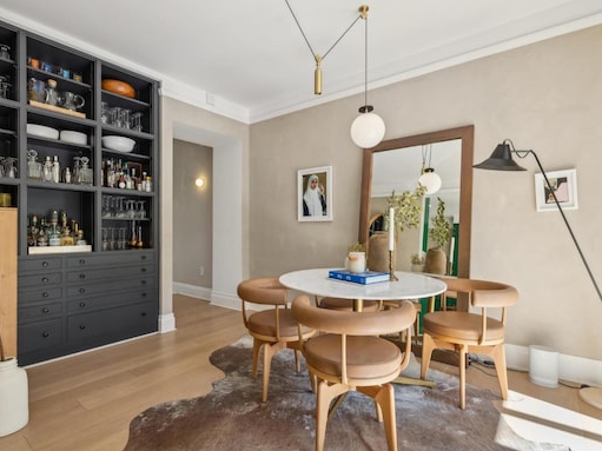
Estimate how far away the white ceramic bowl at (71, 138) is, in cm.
317.2
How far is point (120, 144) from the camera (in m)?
3.439
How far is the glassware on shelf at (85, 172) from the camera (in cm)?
325.0
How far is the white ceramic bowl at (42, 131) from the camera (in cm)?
297.1
